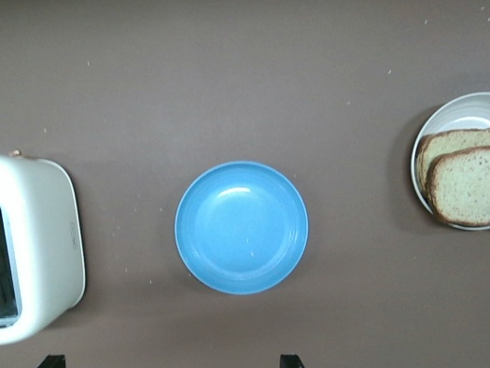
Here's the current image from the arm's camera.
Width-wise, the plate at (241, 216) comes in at one hundred ninety-seven millimetres.
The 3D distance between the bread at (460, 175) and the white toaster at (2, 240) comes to six hundred nineteen millimetres.
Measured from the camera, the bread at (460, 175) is five hundred five millimetres away.
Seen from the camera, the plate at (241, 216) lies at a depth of five hundred fifty-two millimetres.
